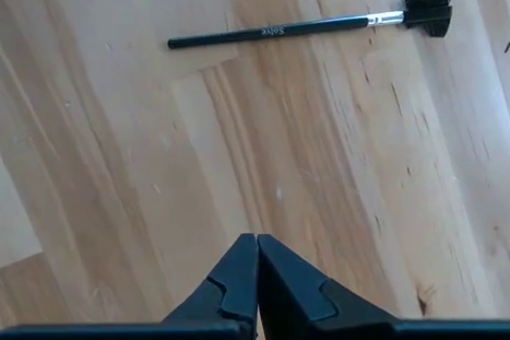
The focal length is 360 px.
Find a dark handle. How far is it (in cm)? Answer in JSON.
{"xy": [347, 22], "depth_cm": 18.6}
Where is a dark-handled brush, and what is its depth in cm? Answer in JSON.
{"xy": [425, 14], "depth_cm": 19.0}
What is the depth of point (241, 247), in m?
0.09
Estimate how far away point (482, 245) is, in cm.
20.7
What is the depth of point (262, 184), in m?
0.19
